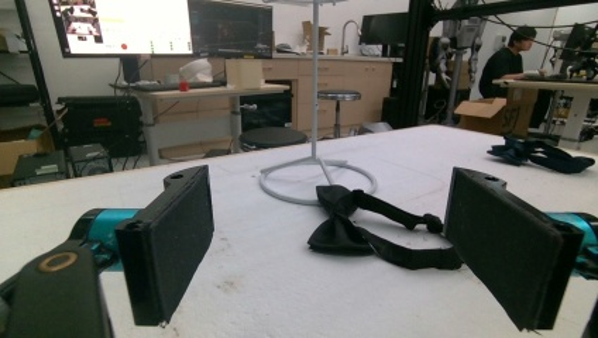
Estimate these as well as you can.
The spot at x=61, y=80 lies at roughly 243.0 centimeters from the camera.
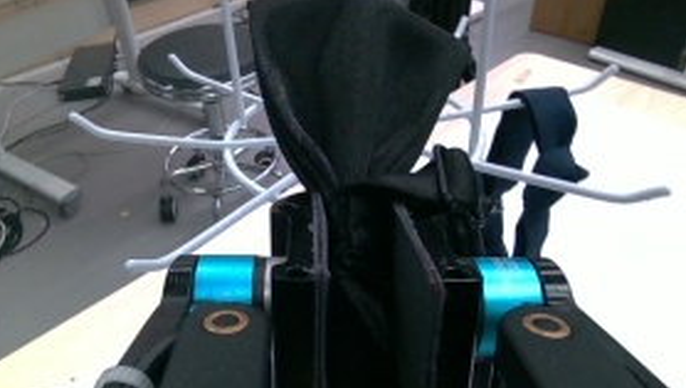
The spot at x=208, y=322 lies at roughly 6.8 centimeters from the camera.
